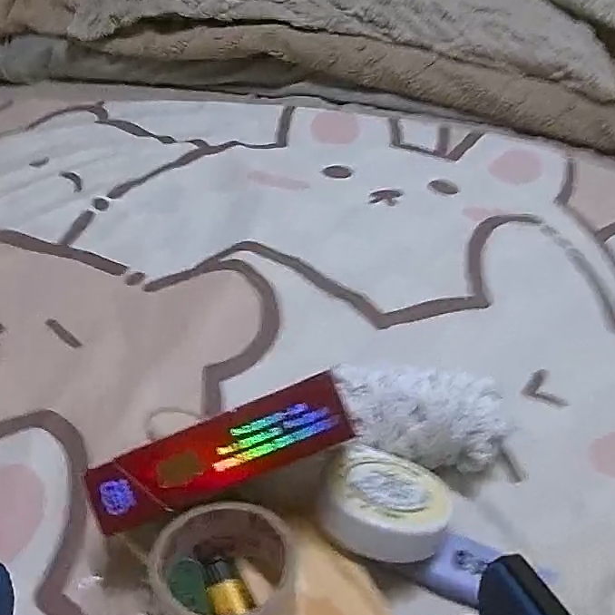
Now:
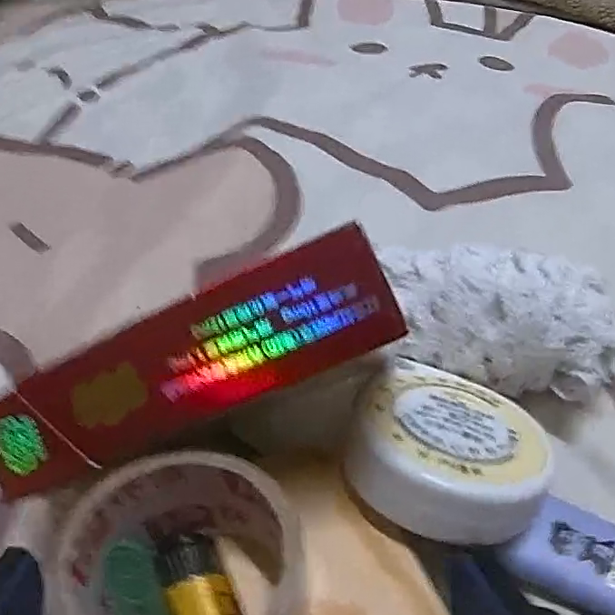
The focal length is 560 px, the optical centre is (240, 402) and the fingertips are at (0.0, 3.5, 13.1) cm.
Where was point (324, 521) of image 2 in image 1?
[303, 545]
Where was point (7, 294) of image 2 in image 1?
[51, 381]
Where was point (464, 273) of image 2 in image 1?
[398, 387]
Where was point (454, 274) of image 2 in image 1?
[391, 388]
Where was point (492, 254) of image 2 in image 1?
[417, 374]
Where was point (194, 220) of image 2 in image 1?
[199, 331]
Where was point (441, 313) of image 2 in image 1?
[381, 415]
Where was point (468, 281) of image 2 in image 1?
[400, 393]
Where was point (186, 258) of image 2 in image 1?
[198, 364]
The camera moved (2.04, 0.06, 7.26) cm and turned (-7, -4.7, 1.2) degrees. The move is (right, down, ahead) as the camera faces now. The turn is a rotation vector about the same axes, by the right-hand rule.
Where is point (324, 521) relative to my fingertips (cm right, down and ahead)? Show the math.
In image 1: (303, 545)
Lens distortion: too large to triangulate
Estimated depth: about 11.9 cm
Right of the camera = (x - centre x) * depth / focal length = (324 - 240) * 11.9 / 560 = 1.8 cm
Down from the camera = (y - centre y) * depth / focal length = (521 - 402) * 11.9 / 560 = 2.5 cm
From the fingertips = (right, down, depth) - fingertips = (1.8, 2.5, 11.9) - (0.0, 3.5, 13.1) = (1.8, -1.0, -1.2) cm
Would the fingertips close on that exact spot? maybe
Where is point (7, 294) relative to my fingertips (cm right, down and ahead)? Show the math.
In image 1: (51, 381)
Lens distortion: too large to triangulate
Estimated depth: about 21.5 cm
Right of the camera: about -9.7 cm
Down from the camera: about -4.5 cm
From the fingertips = (right, down, depth) - fingertips = (-9.7, -4.5, 21.5) - (0.0, 3.5, 13.1) = (-9.7, -8.0, 8.4) cm
Would the fingertips close on that exact spot? no
